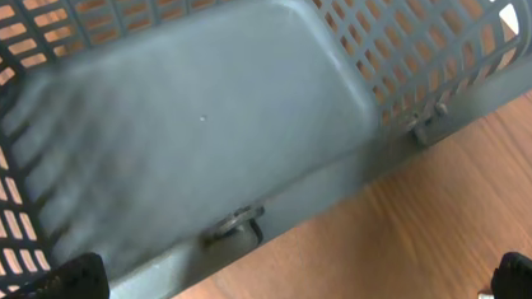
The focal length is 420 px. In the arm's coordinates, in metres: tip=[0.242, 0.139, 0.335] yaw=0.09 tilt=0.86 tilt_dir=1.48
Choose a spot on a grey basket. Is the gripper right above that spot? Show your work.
Grey basket: at (205, 120)
Where the gripper would land: (219, 293)
Offset right in the picture ≈ -0.030 m
Offset up in the picture ≈ 0.174 m
Picture right, in the arm's axes = (cos(yaw), sin(yaw)) = (cos(0.09), sin(0.09)) = (0.996, 0.090)
Picture up, in the arm's axes = (-sin(yaw), cos(yaw)) = (-0.090, 0.996)
Move = offset right × picture right + offset up × picture up = -0.030 × (0.996, 0.090) + 0.174 × (-0.090, 0.996) = (-0.046, 0.171) m
Target = tip + move = (0.242, 0.139) + (-0.046, 0.171) = (0.196, 0.310) m
Distance to move = √((-0.046)² + 0.171²) = 0.177 m
Lined up (within 0.02 m)? 0.177 ≥ 0.02, so no
